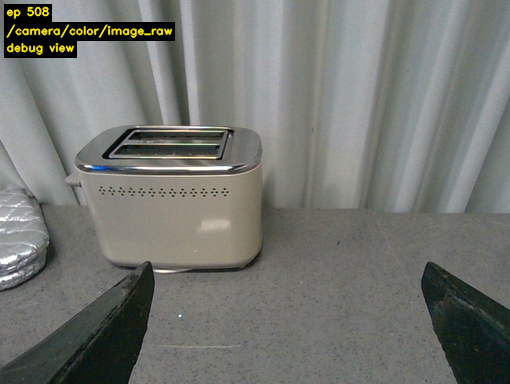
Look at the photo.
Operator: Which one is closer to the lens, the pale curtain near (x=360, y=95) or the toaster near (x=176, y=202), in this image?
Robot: toaster
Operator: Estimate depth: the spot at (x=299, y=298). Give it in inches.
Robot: 17.7
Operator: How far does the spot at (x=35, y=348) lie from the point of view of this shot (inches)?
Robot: 2.5
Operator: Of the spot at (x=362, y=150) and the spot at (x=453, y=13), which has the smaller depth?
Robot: spot at (x=453, y=13)
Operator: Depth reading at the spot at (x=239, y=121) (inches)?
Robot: 24.9
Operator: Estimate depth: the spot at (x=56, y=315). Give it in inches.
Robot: 17.0
